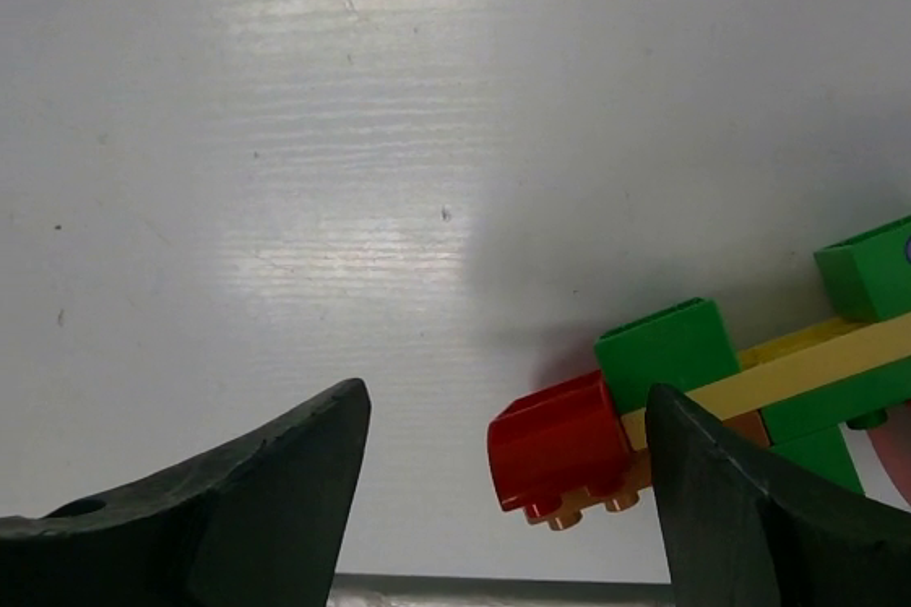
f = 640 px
Can you confirm the small green square brick seen at (824, 453) lies to the right of the end effector? Write 1 for yes and 0 for no. Answer: 1
